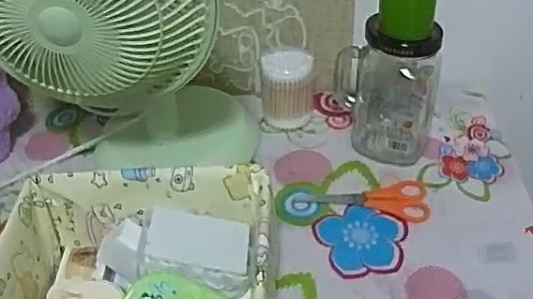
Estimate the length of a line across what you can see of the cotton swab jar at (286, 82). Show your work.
Real size ≈ 8.4 cm
Edges: (286, 49), (286, 127)
Size in pixels = 127 − 49 = 78 px
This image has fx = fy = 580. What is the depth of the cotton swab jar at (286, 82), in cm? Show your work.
Distance = focal length × real size / size in pixels = 580 × 8.4 / 78 = 62.5 cm
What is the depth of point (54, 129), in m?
0.65
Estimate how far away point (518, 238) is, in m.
0.50
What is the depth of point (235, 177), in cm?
43.1
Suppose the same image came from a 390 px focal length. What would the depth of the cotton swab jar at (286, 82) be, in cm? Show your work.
Distance = focal length × real size / size in pixels = 390 × 8.4 / 78 = 42.0 cm
